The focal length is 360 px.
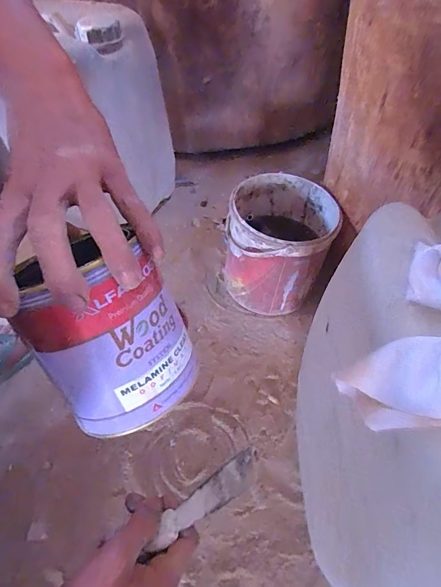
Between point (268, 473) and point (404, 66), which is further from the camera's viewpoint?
point (268, 473)

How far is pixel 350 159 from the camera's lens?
0.52 metres

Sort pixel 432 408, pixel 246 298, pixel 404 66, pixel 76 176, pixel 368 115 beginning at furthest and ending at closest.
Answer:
1. pixel 246 298
2. pixel 368 115
3. pixel 404 66
4. pixel 76 176
5. pixel 432 408

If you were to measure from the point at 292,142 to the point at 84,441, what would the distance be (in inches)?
34.56

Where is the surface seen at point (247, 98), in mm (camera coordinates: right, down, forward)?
(70, -494, 878)

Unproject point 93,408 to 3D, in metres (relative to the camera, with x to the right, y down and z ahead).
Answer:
(-0.091, 0.082, 0.267)

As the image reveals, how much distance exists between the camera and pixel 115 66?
64.5 cm

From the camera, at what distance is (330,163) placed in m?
0.58

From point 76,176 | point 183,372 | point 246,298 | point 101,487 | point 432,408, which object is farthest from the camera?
point 246,298

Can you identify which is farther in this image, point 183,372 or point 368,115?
point 368,115

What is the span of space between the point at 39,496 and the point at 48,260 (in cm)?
44.1

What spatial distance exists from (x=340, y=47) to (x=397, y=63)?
522mm

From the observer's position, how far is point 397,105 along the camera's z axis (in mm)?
393

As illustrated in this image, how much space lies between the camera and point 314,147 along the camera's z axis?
98.3cm

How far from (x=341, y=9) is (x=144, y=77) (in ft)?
1.42

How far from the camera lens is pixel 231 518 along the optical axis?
0.48 metres

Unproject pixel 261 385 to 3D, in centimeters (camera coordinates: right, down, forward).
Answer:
(6.9, 14.9, 59.1)

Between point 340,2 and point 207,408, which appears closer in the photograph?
point 207,408

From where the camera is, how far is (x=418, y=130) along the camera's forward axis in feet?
1.24

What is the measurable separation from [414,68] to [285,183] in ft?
0.97

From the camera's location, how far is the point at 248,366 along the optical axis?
24.04 inches

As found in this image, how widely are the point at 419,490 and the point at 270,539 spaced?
36.6 centimetres

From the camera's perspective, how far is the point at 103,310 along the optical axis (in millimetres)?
233
